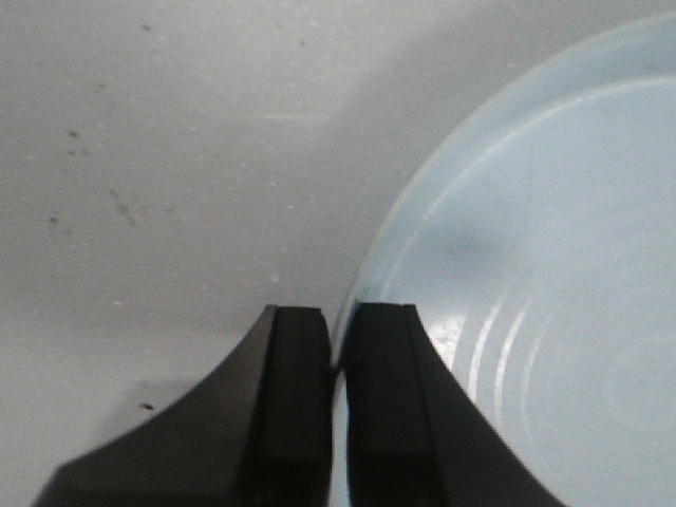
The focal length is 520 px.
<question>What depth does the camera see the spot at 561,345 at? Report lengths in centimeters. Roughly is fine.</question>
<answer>14 centimeters.</answer>
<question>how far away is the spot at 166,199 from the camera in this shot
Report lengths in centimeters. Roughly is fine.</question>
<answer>Approximately 12 centimeters.</answer>
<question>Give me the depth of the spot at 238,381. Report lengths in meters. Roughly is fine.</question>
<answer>0.08 meters.</answer>
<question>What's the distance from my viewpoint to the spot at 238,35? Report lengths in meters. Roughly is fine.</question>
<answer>Depth: 0.12 meters.</answer>
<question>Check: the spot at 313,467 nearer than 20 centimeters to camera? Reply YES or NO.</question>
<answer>YES</answer>
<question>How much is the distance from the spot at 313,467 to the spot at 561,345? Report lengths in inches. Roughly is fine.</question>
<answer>Just about 4 inches.</answer>
